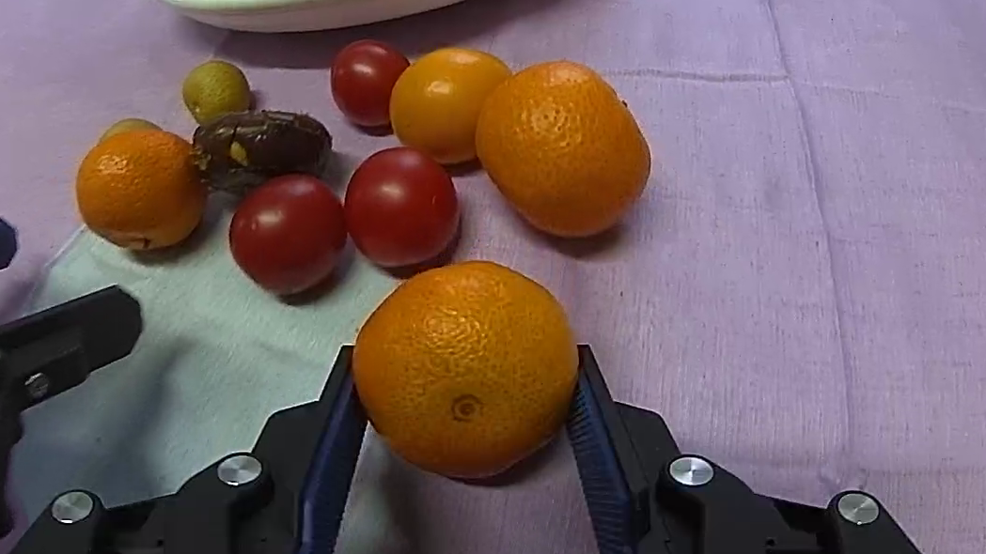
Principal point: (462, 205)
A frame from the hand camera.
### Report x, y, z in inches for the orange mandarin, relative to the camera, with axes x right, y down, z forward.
(0.0, 1.0, 3.8)

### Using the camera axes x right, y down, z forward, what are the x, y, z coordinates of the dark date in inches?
(-2.2, -0.7, 5.8)

